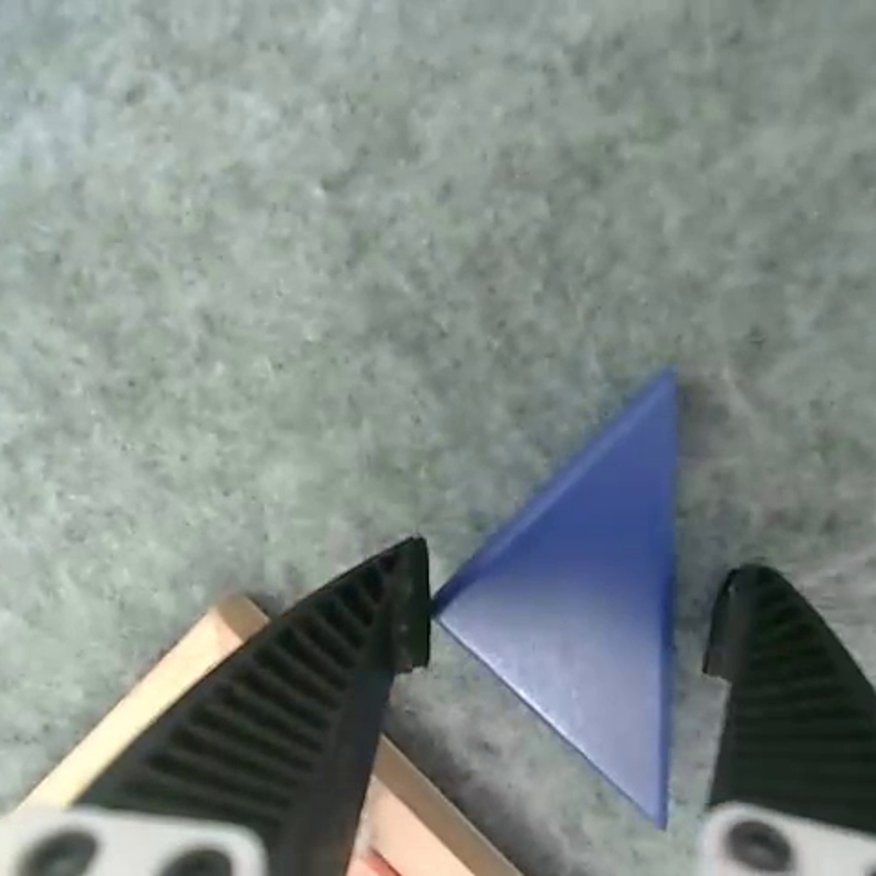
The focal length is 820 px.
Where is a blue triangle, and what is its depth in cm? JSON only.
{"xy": [563, 603], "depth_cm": 13.2}
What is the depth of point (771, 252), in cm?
12.6
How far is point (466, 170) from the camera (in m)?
0.133
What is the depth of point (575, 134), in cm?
12.9
